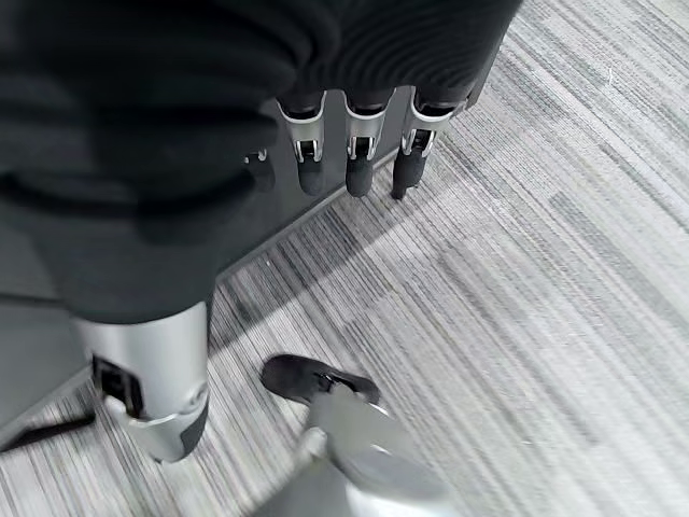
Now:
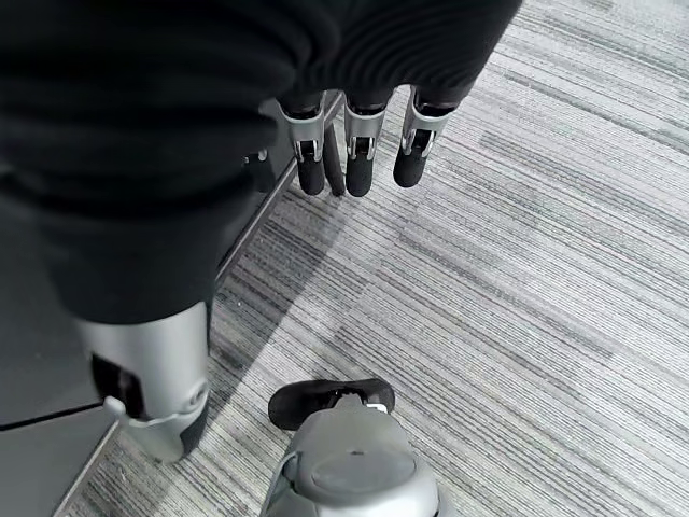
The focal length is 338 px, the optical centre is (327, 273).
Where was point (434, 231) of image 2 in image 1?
[473, 266]
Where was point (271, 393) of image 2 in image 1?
[269, 355]
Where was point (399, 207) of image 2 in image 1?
[449, 231]
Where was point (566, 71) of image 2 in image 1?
[660, 163]
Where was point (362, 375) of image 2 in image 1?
[356, 371]
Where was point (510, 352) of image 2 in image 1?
[501, 405]
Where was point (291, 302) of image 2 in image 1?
[315, 279]
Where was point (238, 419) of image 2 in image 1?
[231, 366]
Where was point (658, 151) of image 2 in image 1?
out of view
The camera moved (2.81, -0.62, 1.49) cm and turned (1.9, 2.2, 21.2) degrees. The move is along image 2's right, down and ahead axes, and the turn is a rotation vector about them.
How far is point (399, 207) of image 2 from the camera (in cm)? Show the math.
Match in image 1: (449, 231)
Lens distortion: small
With the camera's turn undone = (449, 231) rotated by (-1.9, -2.2, -21.2) degrees = (413, 204)
Shift in x = 413 − 399 = 14 px
Pixels from centre = 413 − 327 = 86 px
Depth = (focal length × move right − pixels from centre × move ahead) ÷ shift = (338 × 2.81 − 86 × 1.49) ÷ 14 = (949.78 − 128.14) ÷ 14 = 821.64 ÷ 14 = 58.7 cm
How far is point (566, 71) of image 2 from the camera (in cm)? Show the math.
Match in image 1: (660, 163)
Lens distortion: small
With the camera's turn undone = (660, 163) rotated by (-1.9, -2.2, -21.2) degrees = (574, 74)
Shift in x = 574 − 566 = 8 px, too small to triangulate
Estimated depth ≈ 58.3 cm
